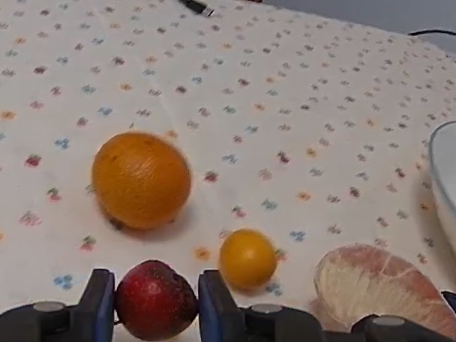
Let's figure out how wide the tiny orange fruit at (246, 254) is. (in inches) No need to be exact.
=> 1 in
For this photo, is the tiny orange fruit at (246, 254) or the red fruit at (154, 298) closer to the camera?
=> the red fruit
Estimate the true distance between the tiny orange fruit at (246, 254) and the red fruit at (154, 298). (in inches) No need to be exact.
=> 3 in
